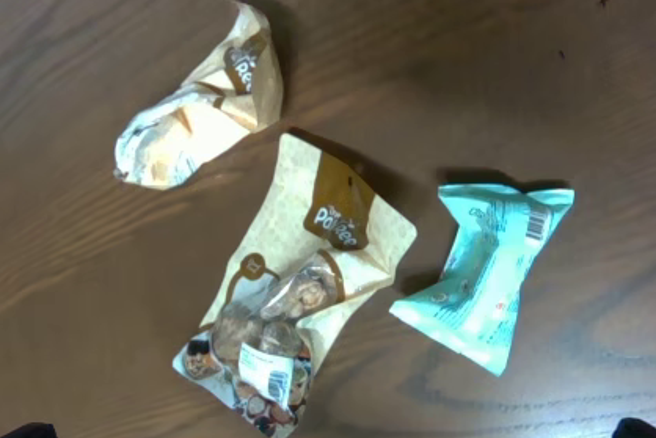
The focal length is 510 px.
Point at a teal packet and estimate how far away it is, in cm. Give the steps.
Location: (463, 311)
Edge pixels: (444, 345), (510, 187)
Apparent size = √((510 − 444)² + (345 − 187)²) = 171 px
Actual size ≈ 11.3 cm
Depth = focal length × actual size ÷ apparent size = 510 × 11.3 ÷ 171 = 33.7 cm
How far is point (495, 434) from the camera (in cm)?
36.4
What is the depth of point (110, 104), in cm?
50.8
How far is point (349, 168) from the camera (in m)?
0.371
